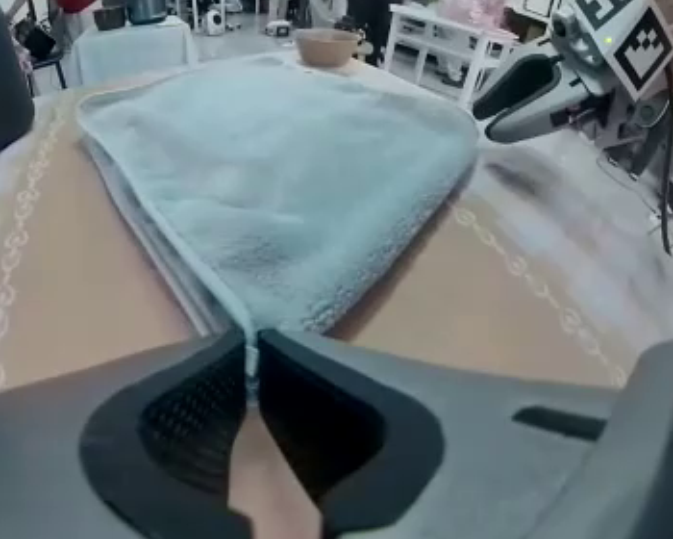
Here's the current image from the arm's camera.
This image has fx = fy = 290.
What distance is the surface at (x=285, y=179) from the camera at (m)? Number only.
0.18

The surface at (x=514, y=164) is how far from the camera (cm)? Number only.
29

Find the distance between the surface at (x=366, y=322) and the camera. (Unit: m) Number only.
0.16

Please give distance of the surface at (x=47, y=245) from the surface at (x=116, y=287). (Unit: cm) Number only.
7

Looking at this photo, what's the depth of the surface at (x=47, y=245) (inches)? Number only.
5

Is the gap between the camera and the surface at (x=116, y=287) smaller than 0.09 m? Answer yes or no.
no

